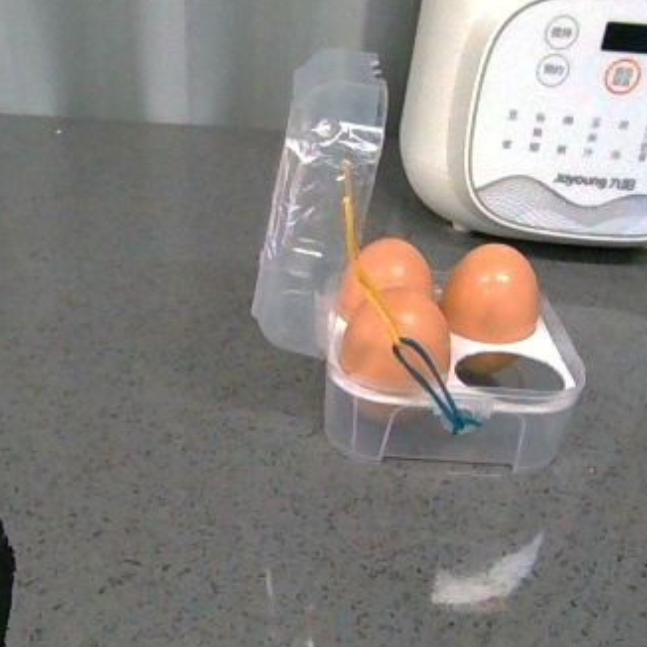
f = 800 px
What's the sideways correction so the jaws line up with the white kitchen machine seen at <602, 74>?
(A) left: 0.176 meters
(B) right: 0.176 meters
(B) right: 0.176 meters
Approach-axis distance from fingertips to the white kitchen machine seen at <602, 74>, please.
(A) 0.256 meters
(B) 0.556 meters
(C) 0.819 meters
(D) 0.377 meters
(D) 0.377 meters
